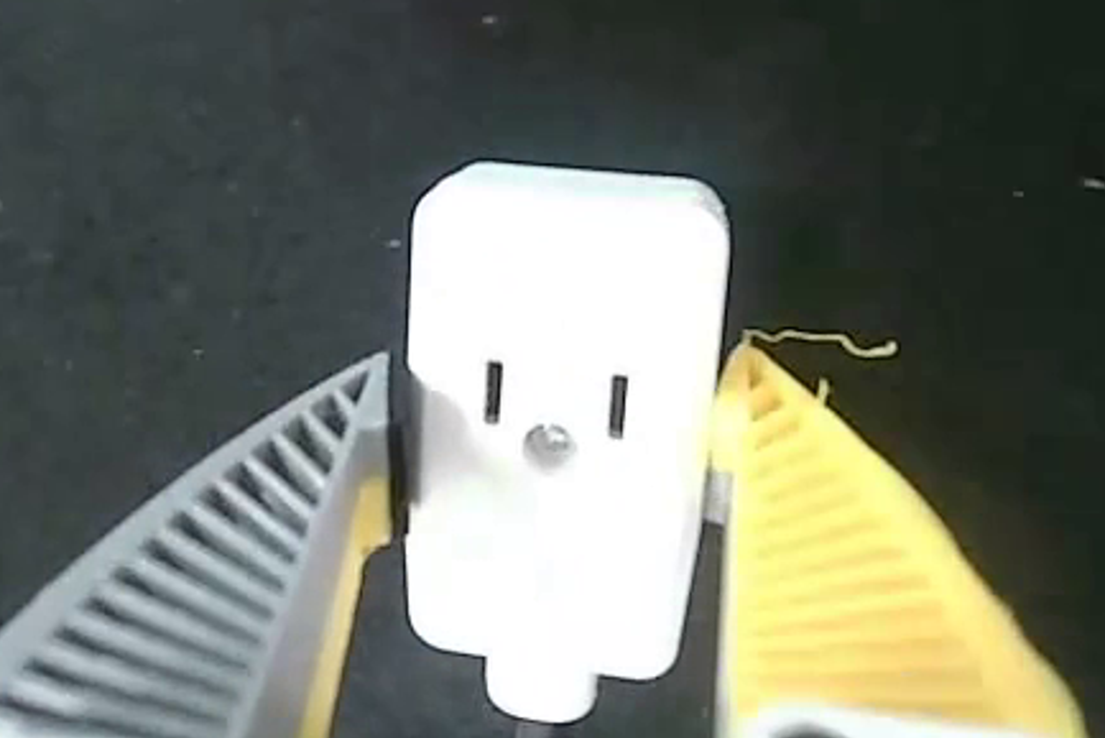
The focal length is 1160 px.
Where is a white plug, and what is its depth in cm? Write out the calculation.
Pixel: (570, 289)
Endpoints: (417, 434), (704, 457)
Size in the image = √((704 - 417)² + (457 - 434)²) = 288 px
Physical size ≈ 2.9 cm
Depth = focal length · physical size / size in the image = 1160 · 2.9 / 288 = 11.7 cm
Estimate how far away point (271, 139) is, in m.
0.149
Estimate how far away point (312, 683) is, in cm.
9.6
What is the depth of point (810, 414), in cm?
11.3
